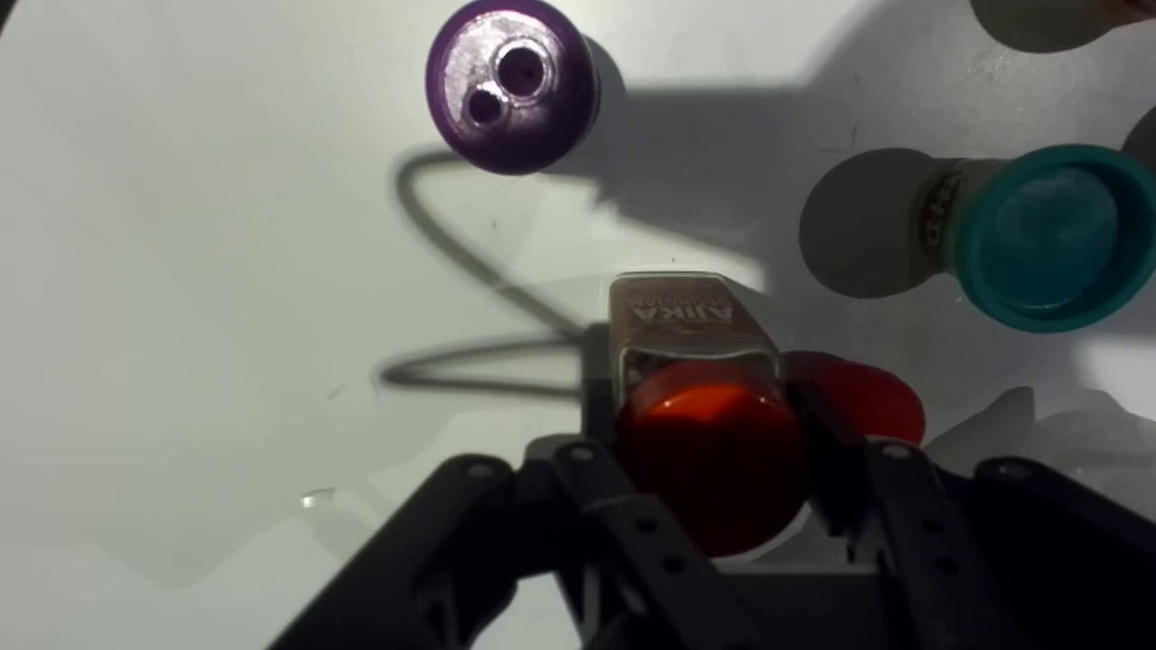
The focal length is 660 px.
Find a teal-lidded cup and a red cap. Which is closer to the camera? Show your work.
Teal-lidded cup: at (1033, 222), depth ≈ 18.1 cm
Red cap: at (712, 443), depth ≈ 14.4 cm
Compare the depths: 14.4 < 18.1
Closer to the camera: red cap
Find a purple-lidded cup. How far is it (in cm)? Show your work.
Location: (511, 75)
Opposite edges: (426, 87), (598, 87)
Apparent size = 598 - 426 = 172 px
Physical size ≈ 4.4 cm
Depth = focal length · physical size / apparent size = 660 · 4.4 / 172 = 16.9 cm
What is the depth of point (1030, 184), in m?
0.178
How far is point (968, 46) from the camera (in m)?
0.212
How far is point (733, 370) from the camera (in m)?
0.150
